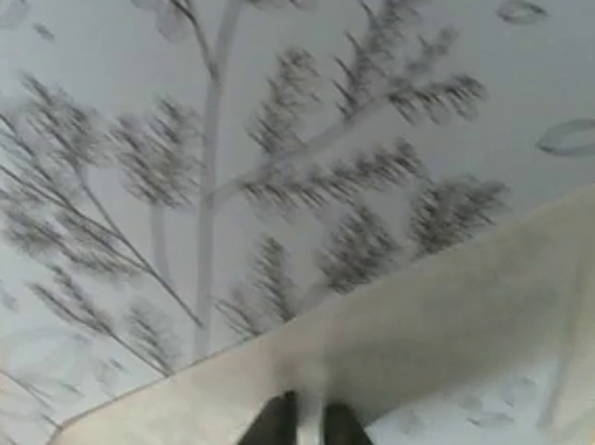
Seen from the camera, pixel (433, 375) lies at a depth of 5.2 inches.
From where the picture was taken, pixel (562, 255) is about 4.4 inches away.
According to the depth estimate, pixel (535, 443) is 5.4 inches from the camera.
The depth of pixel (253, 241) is 4.9 inches.
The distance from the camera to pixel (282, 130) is 4.4 inches.
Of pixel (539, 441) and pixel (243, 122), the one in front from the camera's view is pixel (243, 122).
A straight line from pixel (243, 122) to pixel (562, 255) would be 1.9 inches long.
